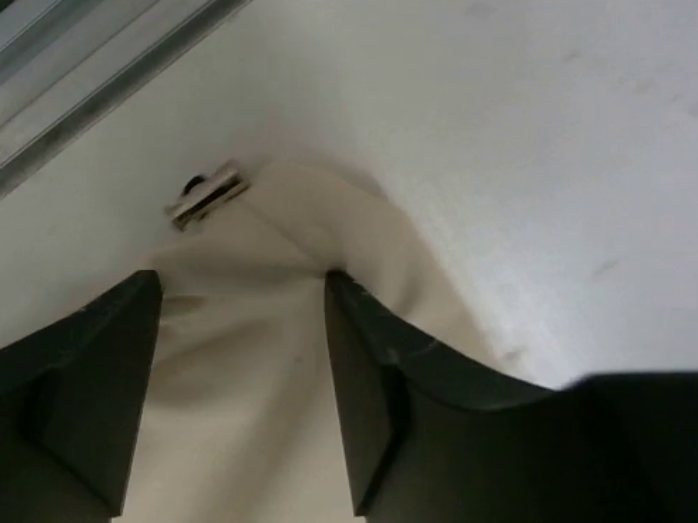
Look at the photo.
What is the lateral distance, with direction, from the gripper tips to the cloth at pixel [240, 464]?
Answer: 0.3cm to the left
distance camera the cloth at pixel [240, 464]
Answer: approx. 15.8cm
